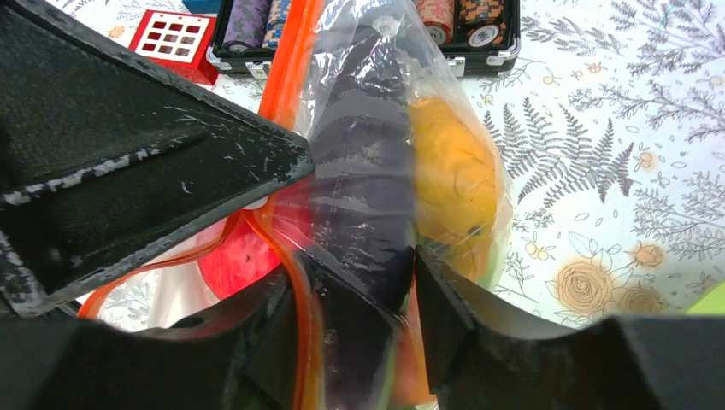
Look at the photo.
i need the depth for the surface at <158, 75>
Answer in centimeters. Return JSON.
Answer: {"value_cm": 9.2}
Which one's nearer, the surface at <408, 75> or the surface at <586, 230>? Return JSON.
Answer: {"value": "surface at <408, 75>"}
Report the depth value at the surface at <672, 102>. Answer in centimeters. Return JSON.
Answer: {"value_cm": 31.8}
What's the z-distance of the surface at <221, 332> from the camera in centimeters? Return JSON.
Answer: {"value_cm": 6.4}
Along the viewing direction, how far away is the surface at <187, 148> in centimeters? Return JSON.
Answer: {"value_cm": 10.0}
